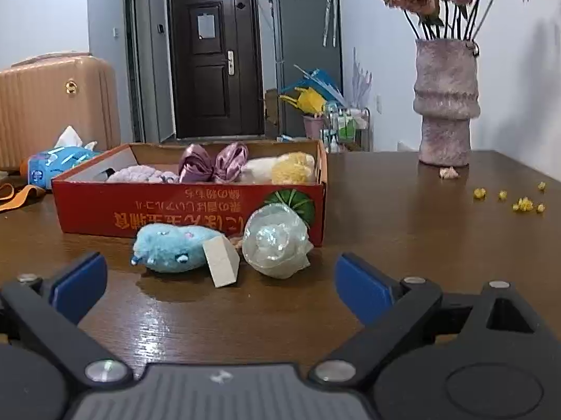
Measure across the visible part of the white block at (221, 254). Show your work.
True size ≈ 4.5 cm
Edge pixels: (216, 236), (230, 283)
Size in the image = √((230 - 216)² + (283 - 236)²) = 49 px
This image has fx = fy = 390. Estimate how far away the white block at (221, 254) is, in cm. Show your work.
Distance = focal length · true size / size in the image = 390 · 4.5 / 49 = 35.8 cm
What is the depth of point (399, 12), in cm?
146.9
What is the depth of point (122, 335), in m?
0.27
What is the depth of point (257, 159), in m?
0.58
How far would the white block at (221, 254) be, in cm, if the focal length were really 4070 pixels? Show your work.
Distance = focal length · true size / size in the image = 4070 · 4.5 / 49 = 373.8 cm
